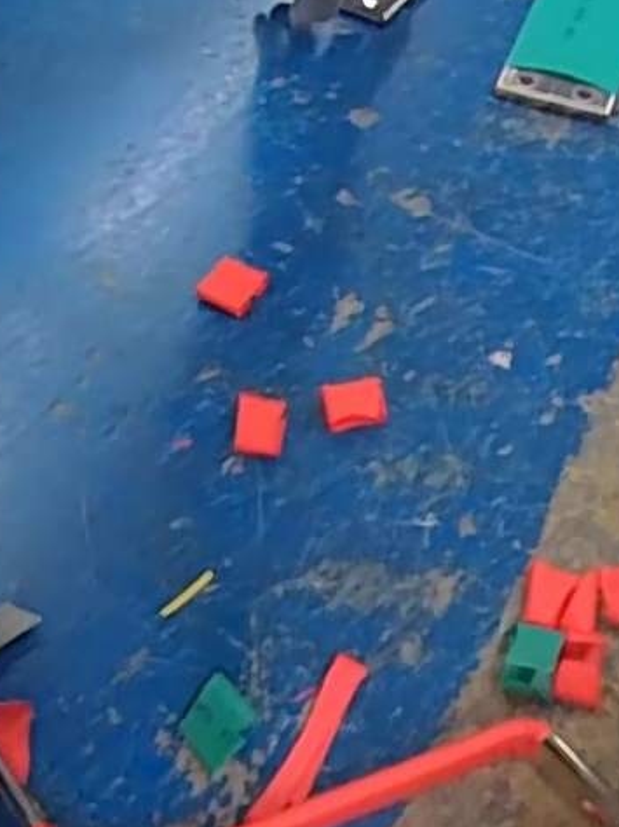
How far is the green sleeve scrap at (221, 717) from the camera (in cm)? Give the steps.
Opposite edges: (189, 750), (244, 695)
Physical size ≈ 3.4 cm
Size in pixels = √((244 − 189)² + (750 − 695)²) = 78 px
Focal length ≈ 1030 px
Distance = focal length × physical size / size in pixels = 1030 × 3.4 / 78 = 44.9 cm
